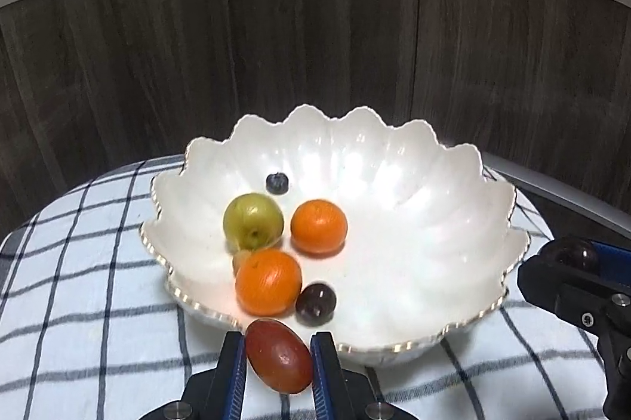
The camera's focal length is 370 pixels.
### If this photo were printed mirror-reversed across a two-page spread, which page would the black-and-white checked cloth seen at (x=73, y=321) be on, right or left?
Right.

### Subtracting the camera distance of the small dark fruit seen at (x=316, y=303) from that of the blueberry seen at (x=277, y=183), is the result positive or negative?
Positive.

